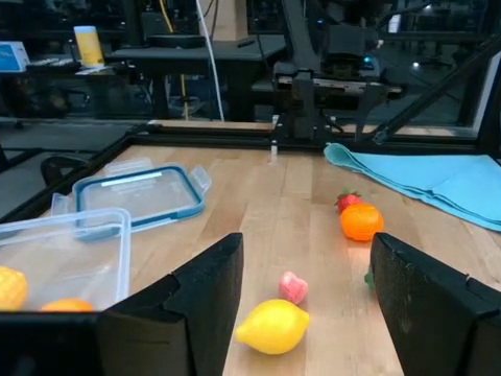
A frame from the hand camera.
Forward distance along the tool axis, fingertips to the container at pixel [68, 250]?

The container at pixel [68, 250]: 26.1 cm.

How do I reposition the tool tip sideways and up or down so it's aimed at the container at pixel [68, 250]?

Move the gripper 26.6 cm left and 15.0 cm down.

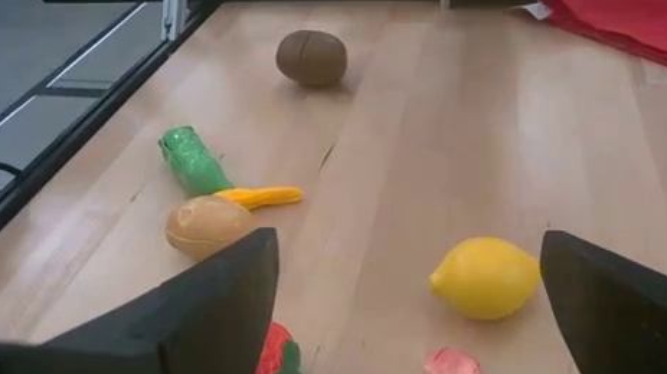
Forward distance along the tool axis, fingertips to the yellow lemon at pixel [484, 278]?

The yellow lemon at pixel [484, 278]: 11.0 cm.

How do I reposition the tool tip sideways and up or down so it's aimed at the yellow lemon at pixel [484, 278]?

Move the gripper 5.1 cm right and 7.3 cm down.

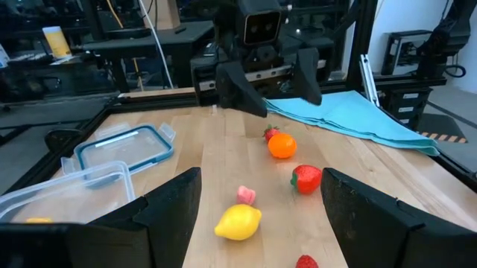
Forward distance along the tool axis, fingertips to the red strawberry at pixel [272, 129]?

The red strawberry at pixel [272, 129]: 37.3 cm.

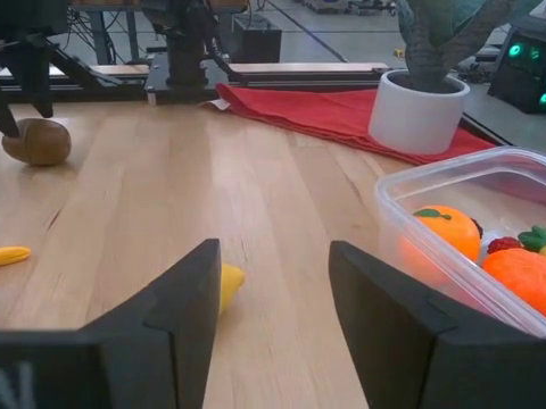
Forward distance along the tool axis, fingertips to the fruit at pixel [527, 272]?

The fruit at pixel [527, 272]: 10.7 cm.

